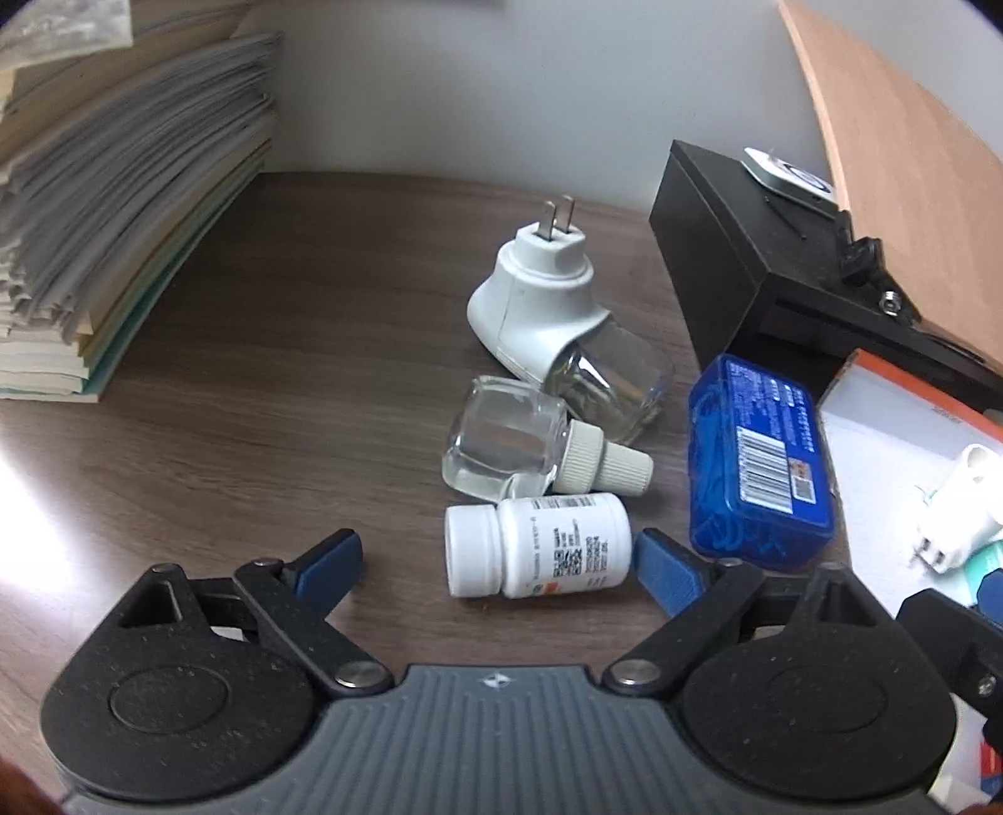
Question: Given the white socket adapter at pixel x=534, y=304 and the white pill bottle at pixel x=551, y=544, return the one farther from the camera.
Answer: The white socket adapter is further away.

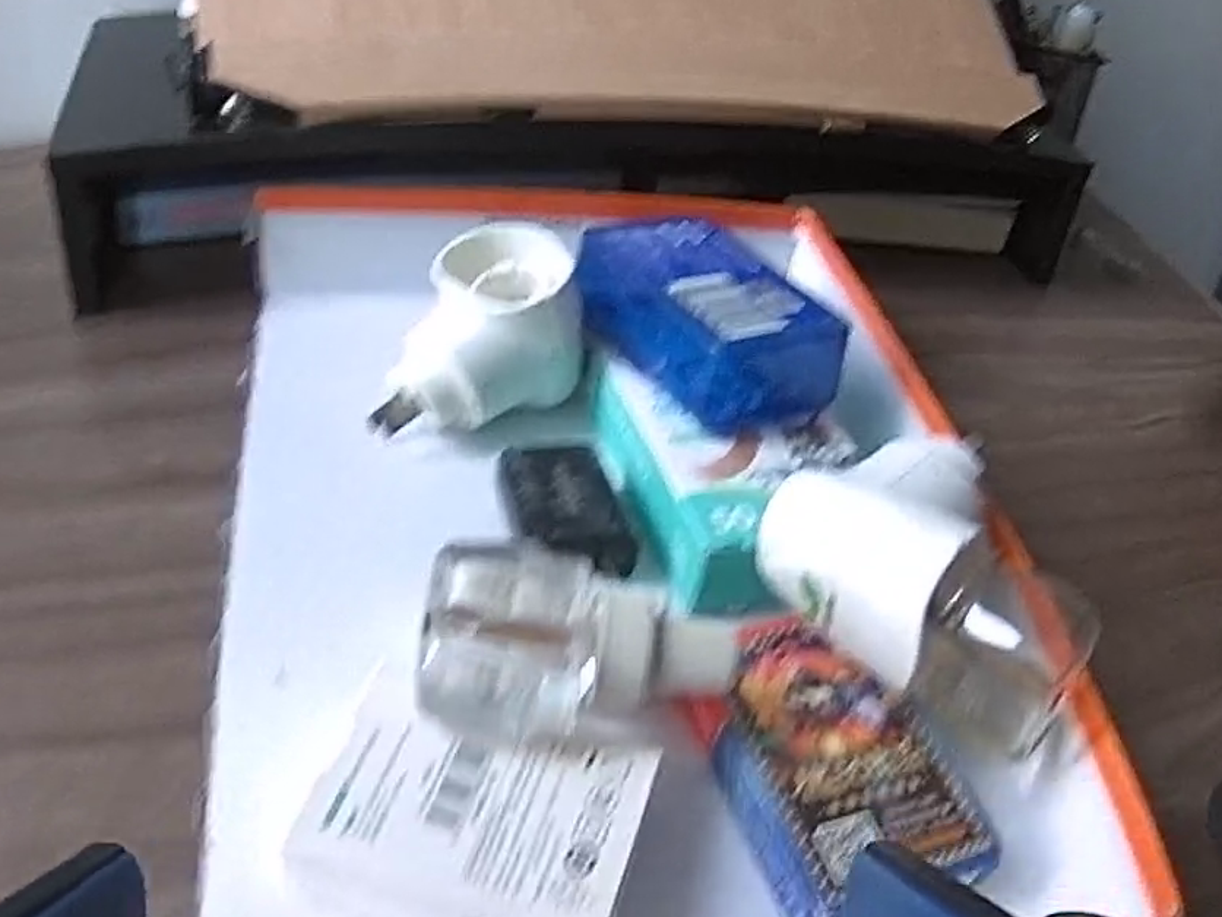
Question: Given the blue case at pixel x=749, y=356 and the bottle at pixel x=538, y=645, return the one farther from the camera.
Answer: The blue case is further away.

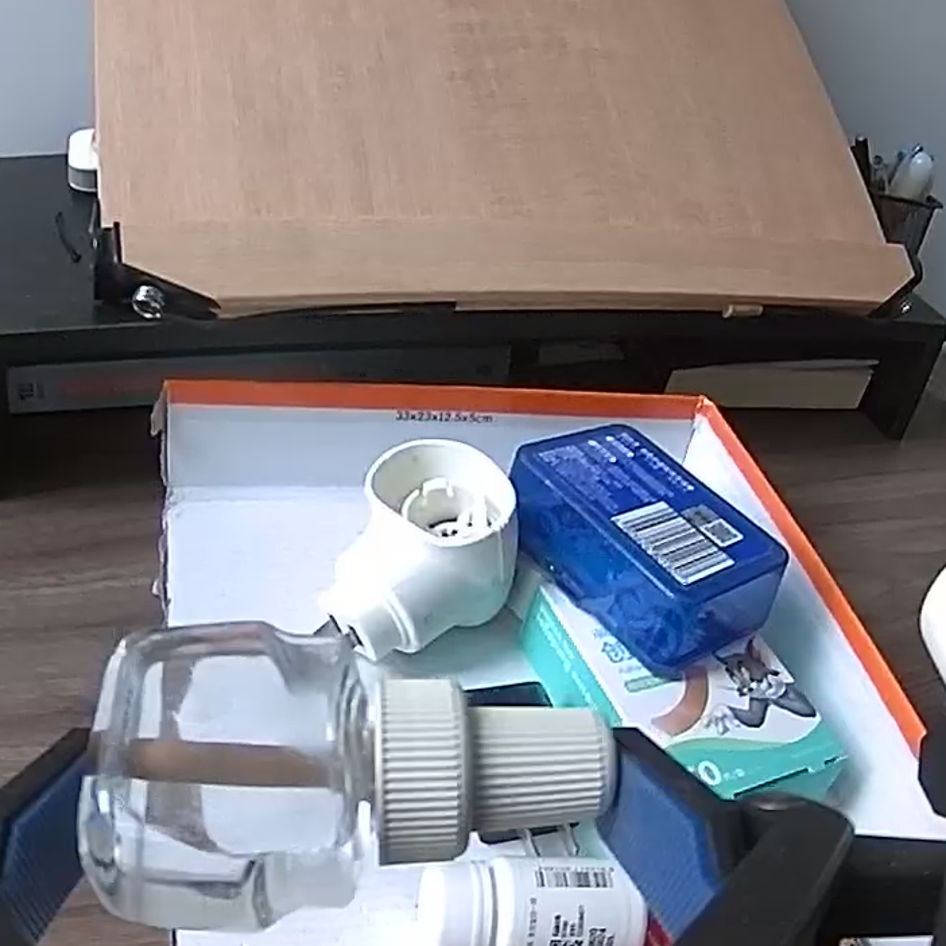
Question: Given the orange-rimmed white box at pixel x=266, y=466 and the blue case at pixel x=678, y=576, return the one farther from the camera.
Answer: The orange-rimmed white box is further away.

